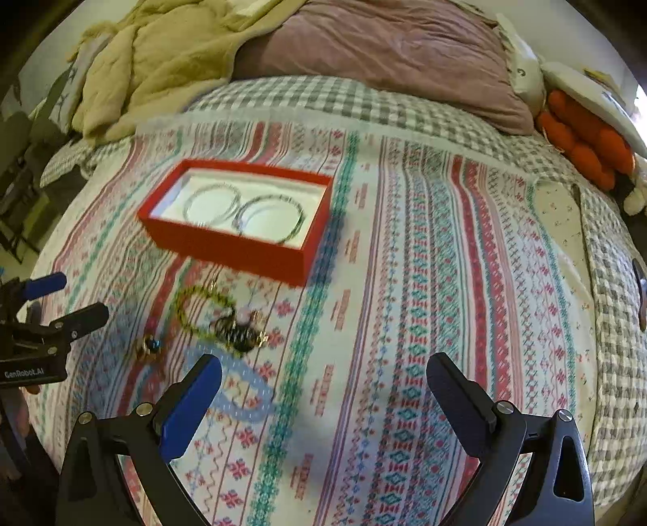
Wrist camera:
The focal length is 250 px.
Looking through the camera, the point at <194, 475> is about 0.134 meters away.
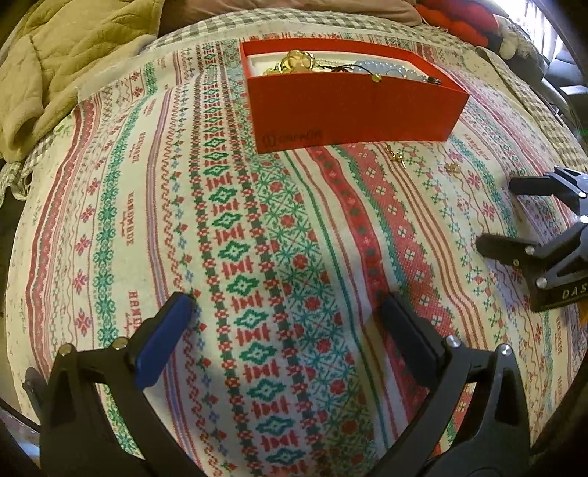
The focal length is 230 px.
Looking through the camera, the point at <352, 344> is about 0.091 meters away.
